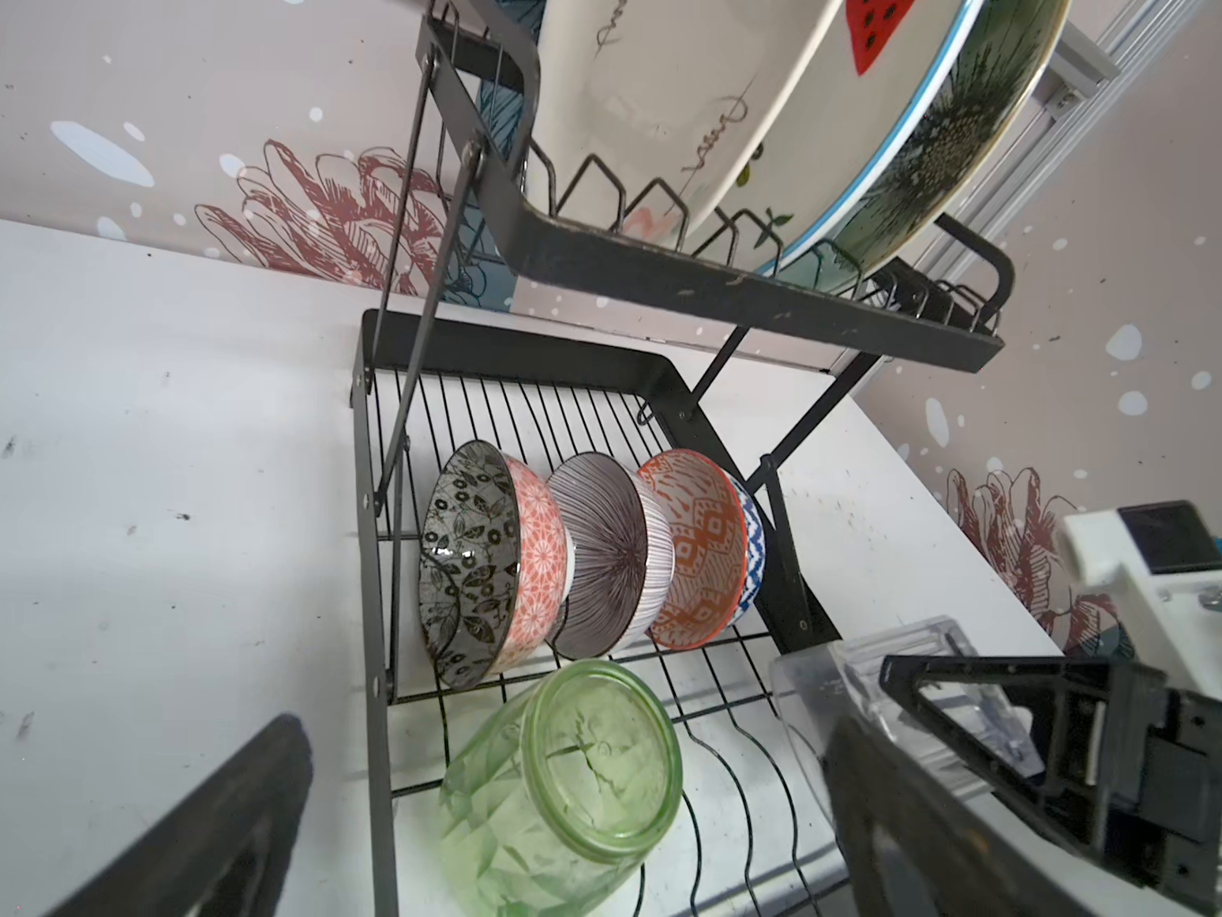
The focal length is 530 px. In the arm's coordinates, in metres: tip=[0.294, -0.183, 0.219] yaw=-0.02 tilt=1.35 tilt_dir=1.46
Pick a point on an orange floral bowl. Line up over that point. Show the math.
Orange floral bowl: pixel (690, 484)
Where the gripper would land: below the image
Error right in the image ~ 0.133 m
Error up in the image ~ 0.202 m
Image right, in the arm's axes = (cos(yaw), sin(yaw)) = (cos(-0.02), sin(-0.02)) = (1.000, -0.020)
Image up, in the arm's axes = (-sin(yaw), cos(yaw)) = (0.020, 1.000)
Move = error right * image right + error up * image up = 0.133 * (1.000, -0.020) + 0.202 * (0.020, 1.000) = (0.137, 0.199) m
Target = tip + move = (0.294, -0.183) + (0.137, 0.199) = (0.431, 0.016) m
Length of the move = sqrt(0.137**2 + 0.199**2) = 0.242 m
Lined up to begin with (within 0.02 m)? 0.242 >= 0.02, so no
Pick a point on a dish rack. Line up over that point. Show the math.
Dish rack: pixel (448, 381)
Where the gripper would land: below the image
Error right in the image ~ -0.027 m
Error up in the image ~ 0.329 m
Image right, in the arm's axes = (cos(yaw), sin(yaw)) = (cos(-0.02), sin(-0.02)) = (1.000, -0.020)
Image up, in the arm's axes = (-sin(yaw), cos(yaw)) = (0.020, 1.000)
Move = error right * image right + error up * image up = -0.027 * (1.000, -0.020) + 0.329 * (0.020, 1.000) = (-0.020, 0.330) m
Target = tip + move = (0.294, -0.183) + (-0.020, 0.330) = (0.274, 0.147) m
Length of the move = sqrt((-0.020)**2 + 0.330**2) = 0.331 m
Lined up to begin with (within 0.02 m)? 0.331 >= 0.02, so no
